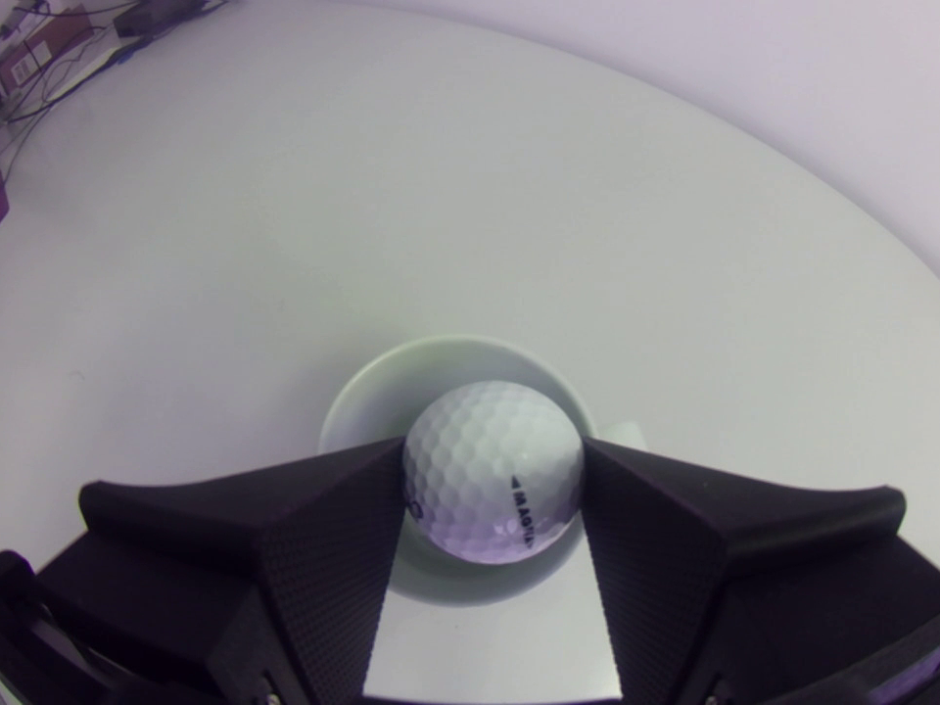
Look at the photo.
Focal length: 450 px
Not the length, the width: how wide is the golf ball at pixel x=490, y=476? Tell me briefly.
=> The golf ball at pixel x=490, y=476 is roughly 5.0 centimetres across.
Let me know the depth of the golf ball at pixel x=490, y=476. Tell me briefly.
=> The golf ball at pixel x=490, y=476 has a depth from the camera of 11.2 centimetres.
